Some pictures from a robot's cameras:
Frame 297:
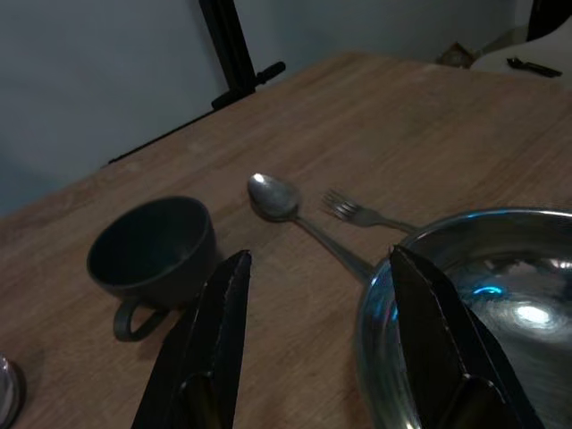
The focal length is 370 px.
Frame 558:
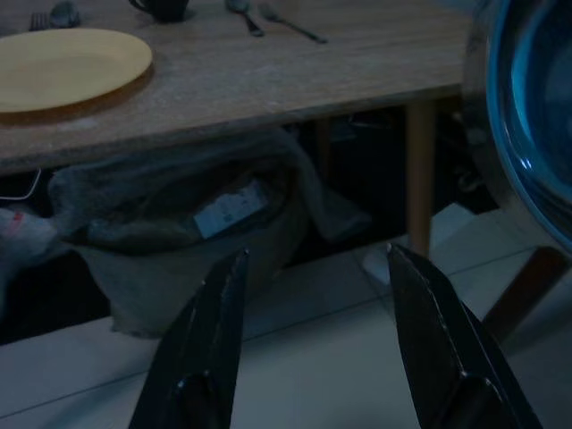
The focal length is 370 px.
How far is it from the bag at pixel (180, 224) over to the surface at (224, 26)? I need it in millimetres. 333 millimeters
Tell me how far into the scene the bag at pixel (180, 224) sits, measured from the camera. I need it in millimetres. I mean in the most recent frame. 632 millimeters
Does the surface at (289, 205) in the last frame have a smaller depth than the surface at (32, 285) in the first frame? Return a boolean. false
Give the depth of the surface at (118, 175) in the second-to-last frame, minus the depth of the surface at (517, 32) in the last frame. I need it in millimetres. 298 millimeters
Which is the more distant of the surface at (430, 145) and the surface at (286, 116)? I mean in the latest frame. the surface at (430, 145)
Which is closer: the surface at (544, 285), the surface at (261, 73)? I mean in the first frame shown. the surface at (544, 285)
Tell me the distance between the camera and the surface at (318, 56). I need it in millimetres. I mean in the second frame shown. 475 millimeters
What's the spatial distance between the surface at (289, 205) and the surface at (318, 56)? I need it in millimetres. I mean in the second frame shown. 355 millimeters
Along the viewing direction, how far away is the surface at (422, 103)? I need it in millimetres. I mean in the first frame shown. 458 millimeters
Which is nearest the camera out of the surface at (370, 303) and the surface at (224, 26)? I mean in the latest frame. the surface at (224, 26)
